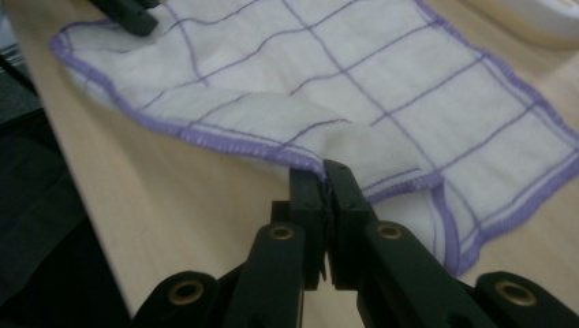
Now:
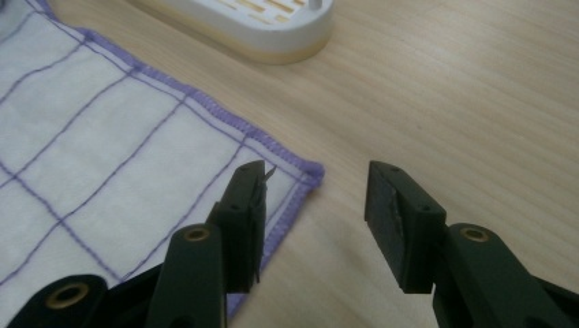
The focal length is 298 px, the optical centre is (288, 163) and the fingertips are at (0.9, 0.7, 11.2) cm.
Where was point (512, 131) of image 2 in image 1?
out of view
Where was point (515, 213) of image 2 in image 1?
out of view
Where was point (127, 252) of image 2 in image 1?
[438, 154]
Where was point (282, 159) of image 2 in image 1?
[562, 131]
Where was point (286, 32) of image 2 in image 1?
out of view
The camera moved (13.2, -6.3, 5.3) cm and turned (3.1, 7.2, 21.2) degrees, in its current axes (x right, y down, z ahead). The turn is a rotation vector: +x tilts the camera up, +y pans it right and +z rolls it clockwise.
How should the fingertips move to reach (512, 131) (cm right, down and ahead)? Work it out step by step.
In image 1: out of view, so can't triangulate
Estimated depth ≈ 15.1 cm
Right of the camera ≈ 11.5 cm
Down from the camera ≈ -1.6 cm
From the fingertips = (right, down, depth) − fingertips = (11.5, -1.6, 15.1) − (0.9, 0.7, 11.2) = (10.6, -2.3, 3.9) cm
Would closing now pinch that exact spot? no
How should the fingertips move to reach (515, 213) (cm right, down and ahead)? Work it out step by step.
In image 1: out of view, so can't triangulate
Estimated depth ≈ 13.3 cm
Right of the camera = (x − centre x) × depth ÷ focal length = (515 − 288) × 13.3 ÷ 298 = 10.1 cm
Down from the camera = (y − centre y) × depth ÷ focal length = (213 − 163) × 13.3 ÷ 298 = 2.2 cm
From the fingertips = (right, down, depth) − fingertips = (10.1, 2.2, 13.3) − (0.9, 0.7, 11.2) = (9.2, 1.5, 2.1) cm
Would closing now pinch that exact spot? no
